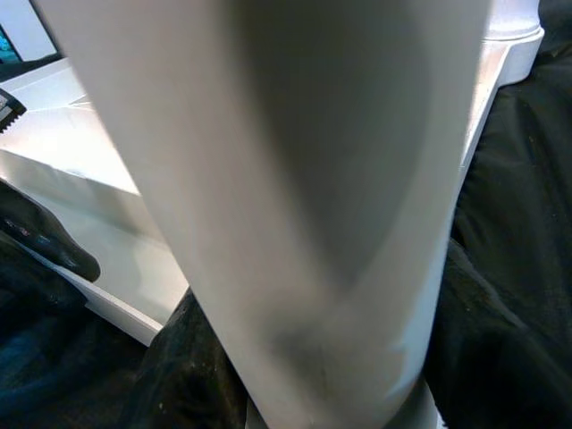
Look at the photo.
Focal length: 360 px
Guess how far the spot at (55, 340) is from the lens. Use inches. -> 7.2
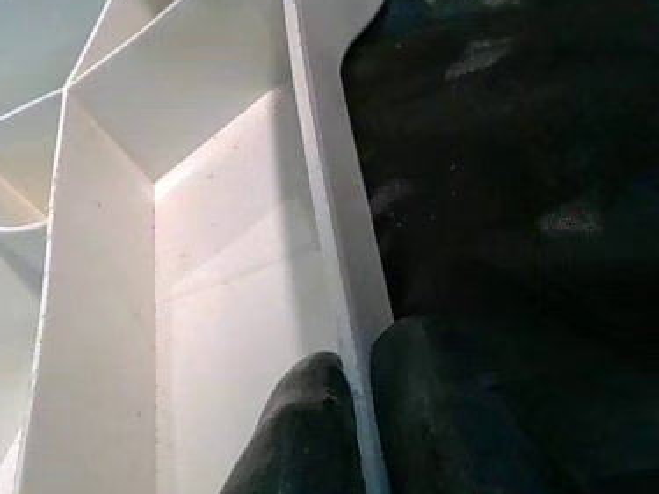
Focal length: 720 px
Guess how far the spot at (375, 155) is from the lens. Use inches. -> 4.7
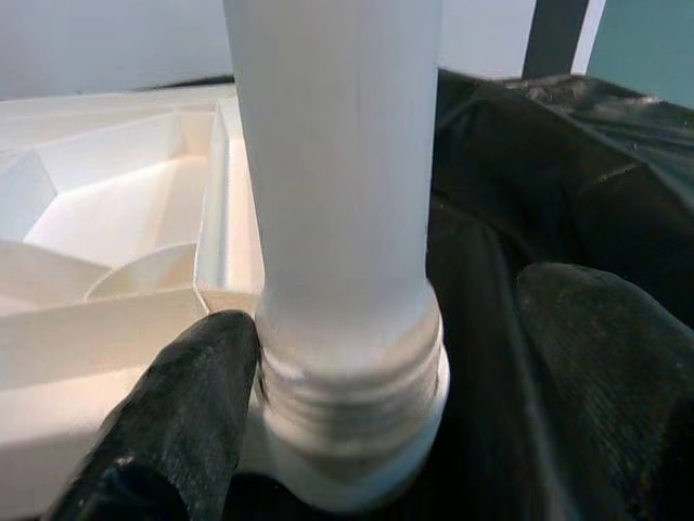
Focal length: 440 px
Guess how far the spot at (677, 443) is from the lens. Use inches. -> 2.4
